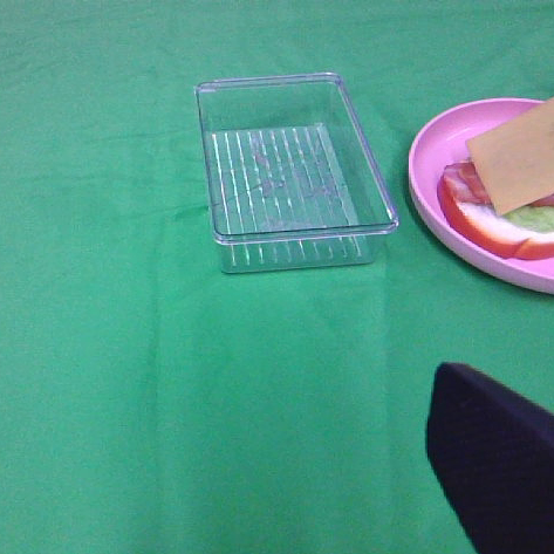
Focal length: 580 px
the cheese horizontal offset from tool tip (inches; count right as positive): +10.3
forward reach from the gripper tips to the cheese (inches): 14.1
